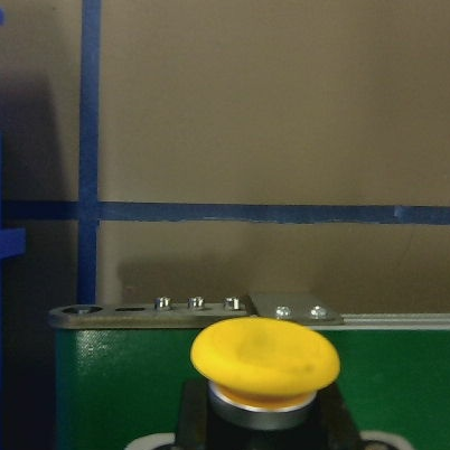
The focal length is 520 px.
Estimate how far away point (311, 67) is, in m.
0.28
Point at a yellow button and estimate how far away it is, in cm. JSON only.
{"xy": [272, 361], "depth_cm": 14.4}
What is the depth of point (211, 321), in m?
0.21
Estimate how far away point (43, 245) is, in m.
0.28
